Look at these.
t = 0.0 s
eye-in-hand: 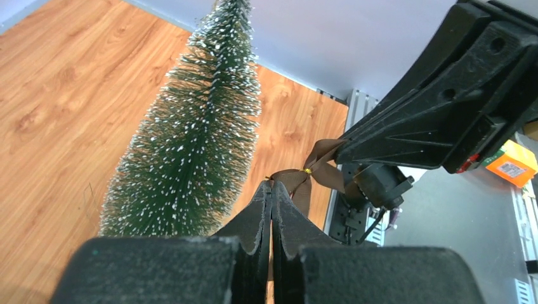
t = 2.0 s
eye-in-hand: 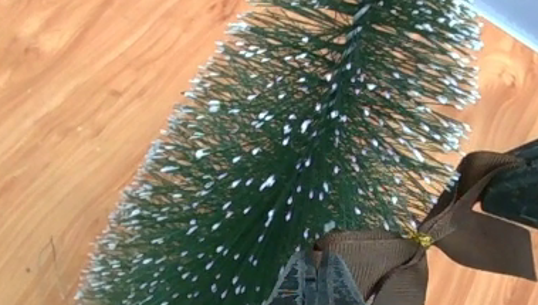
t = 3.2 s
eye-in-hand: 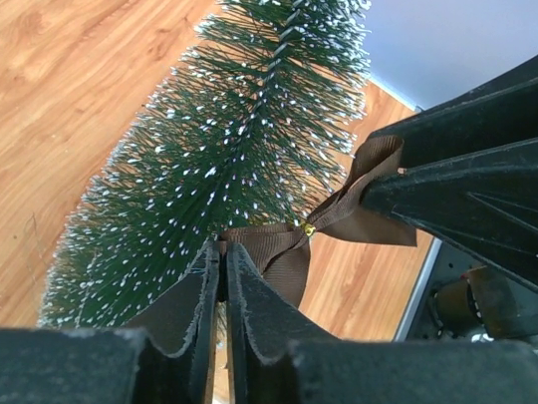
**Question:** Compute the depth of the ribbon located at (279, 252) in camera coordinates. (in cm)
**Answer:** 16.0

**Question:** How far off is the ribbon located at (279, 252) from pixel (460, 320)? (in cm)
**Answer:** 40.2

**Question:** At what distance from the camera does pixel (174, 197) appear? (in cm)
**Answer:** 17.0

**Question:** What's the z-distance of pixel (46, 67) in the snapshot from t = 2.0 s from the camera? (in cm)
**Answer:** 52.4

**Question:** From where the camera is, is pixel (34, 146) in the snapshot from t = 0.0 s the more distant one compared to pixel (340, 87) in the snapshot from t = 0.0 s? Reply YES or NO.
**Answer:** NO

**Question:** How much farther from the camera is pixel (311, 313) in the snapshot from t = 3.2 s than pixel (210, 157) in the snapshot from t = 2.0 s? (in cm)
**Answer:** 30.2

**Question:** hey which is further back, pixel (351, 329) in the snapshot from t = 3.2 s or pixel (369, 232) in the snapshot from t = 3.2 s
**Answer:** pixel (351, 329) in the snapshot from t = 3.2 s

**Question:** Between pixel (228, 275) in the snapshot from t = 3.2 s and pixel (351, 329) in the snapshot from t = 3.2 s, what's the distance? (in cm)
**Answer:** 40.9

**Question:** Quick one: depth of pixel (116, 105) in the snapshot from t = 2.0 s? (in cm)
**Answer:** 51.9

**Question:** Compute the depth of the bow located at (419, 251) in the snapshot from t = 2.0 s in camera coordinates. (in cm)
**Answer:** 15.8

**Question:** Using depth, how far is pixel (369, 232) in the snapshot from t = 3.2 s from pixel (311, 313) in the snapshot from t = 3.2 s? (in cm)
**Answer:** 32.6

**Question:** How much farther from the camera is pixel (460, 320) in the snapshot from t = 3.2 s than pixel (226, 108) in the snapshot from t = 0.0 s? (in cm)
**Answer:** 30.5

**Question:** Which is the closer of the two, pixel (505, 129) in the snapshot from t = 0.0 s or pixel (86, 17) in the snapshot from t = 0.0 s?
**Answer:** pixel (505, 129) in the snapshot from t = 0.0 s

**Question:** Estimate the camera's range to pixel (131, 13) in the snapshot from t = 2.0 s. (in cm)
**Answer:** 56.1

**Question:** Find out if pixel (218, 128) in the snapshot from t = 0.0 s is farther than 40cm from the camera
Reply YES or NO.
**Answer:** NO

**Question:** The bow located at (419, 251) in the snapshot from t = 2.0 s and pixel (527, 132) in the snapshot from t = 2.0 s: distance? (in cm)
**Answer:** 46.6

